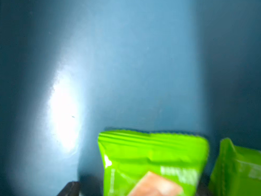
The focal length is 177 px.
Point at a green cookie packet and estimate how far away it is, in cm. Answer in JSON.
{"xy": [149, 190], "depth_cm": 8.4}
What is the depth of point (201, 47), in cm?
8.8
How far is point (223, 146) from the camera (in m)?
0.095
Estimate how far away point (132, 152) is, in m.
0.087
